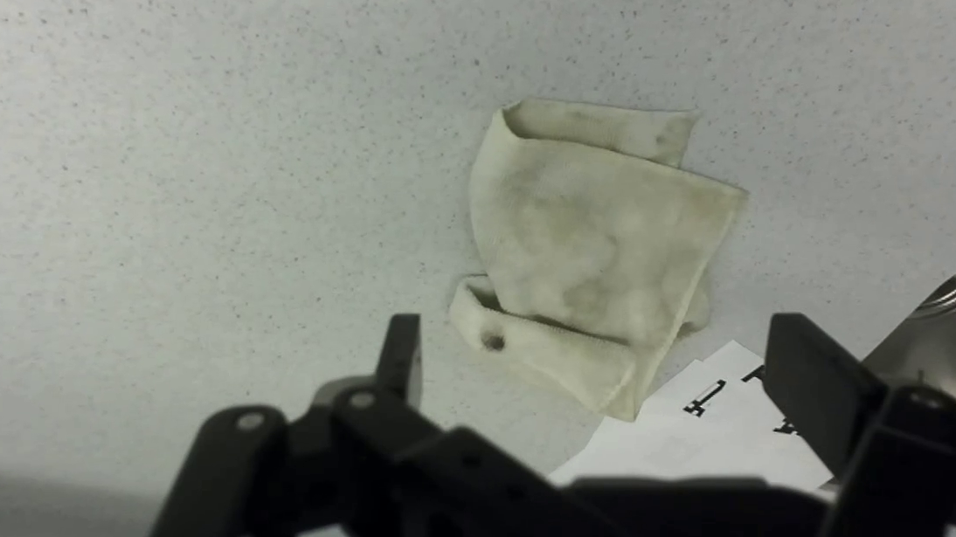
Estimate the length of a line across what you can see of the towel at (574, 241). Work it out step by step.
Real size ≈ 15.2 cm
Edge pixels: (470, 209), (704, 281)
Size in pixels = √((704 − 470)² + (281 − 209)²) = 245 px
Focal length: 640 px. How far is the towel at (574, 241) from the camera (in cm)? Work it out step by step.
Distance = focal length × real size / size in pixels = 640 × 15.2 / 245 = 39.7 cm
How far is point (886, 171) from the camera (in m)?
0.37
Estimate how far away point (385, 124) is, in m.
0.34
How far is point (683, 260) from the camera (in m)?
0.39
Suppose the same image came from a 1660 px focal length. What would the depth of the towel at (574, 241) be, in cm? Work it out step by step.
Distance = focal length × real size / size in pixels = 1660 × 15.2 / 245 = 103.0 cm
